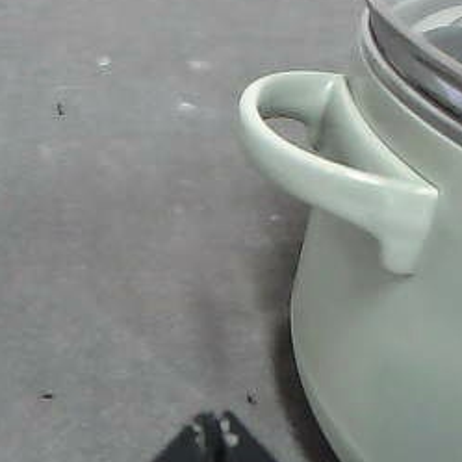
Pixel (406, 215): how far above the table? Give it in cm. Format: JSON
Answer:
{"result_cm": 11.4}
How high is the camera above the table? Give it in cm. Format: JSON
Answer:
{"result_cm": 21.3}
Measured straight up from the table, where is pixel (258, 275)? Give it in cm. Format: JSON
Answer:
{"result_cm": 0.0}
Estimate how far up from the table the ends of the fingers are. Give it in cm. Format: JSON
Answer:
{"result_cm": 11.5}
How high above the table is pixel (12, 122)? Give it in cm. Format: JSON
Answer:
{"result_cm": 0.0}
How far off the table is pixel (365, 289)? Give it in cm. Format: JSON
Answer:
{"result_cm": 8.2}
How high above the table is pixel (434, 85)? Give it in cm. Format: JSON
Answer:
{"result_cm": 14.0}
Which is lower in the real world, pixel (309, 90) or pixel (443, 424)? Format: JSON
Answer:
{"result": "pixel (443, 424)"}
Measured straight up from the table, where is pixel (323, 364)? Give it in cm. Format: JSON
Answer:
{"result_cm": 4.6}
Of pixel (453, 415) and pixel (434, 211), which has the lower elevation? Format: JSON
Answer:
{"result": "pixel (453, 415)"}
